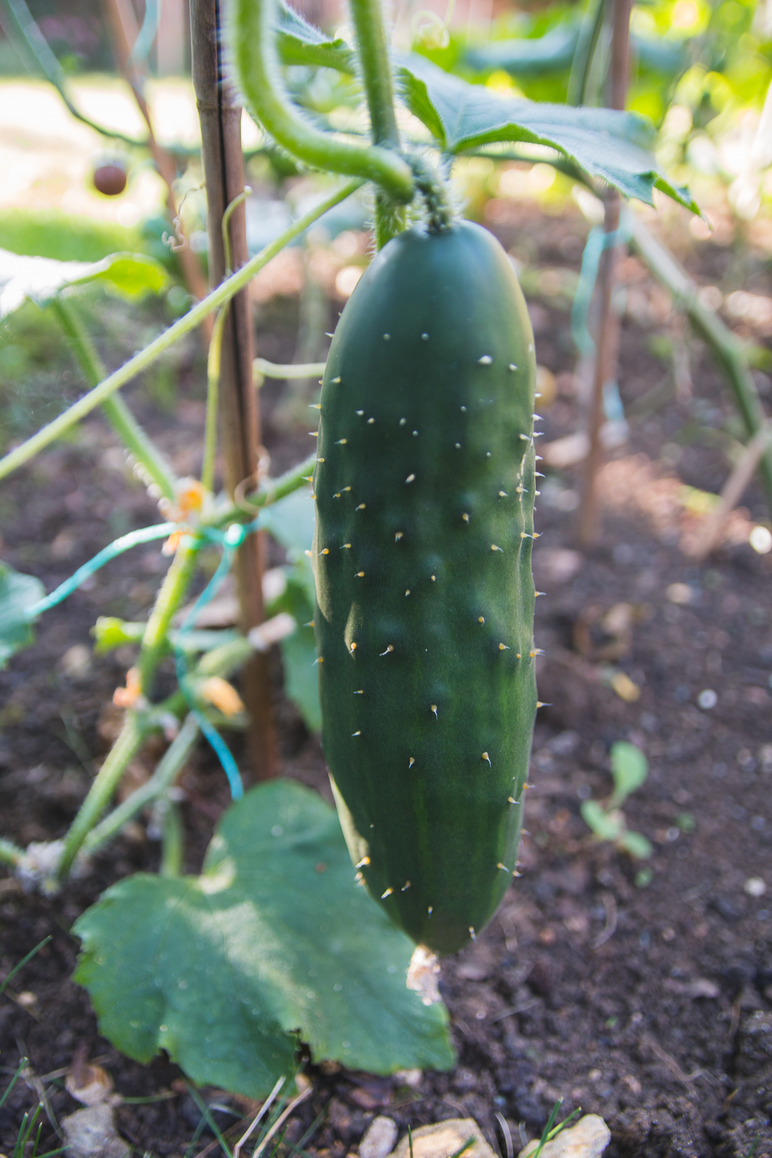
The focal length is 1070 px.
Question: By how much does the camera's distance to the cucumber leaf seen at <259, 958> exceed its distance to the cucumber seen at <428, 574> (meters)?
Answer: About 0.071 m further away.

Question: In this image, is the green vine stem seen at <133, 717> over 0.86 m away from the camera? (yes/no)
Answer: no

Question: distance the cucumber seen at <428, 574> and the cucumber leaf seen at <259, 958>
In meters, please.
Answer: 0.139 m or so.

Question: is the surface at <246, 11> nearer to camera compared to the green sprout in soil seen at <612, 810>
(yes/no)
Answer: yes

Question: The surface at <739, 991> — depth (meters)?
Answer: About 0.337 m from the camera.

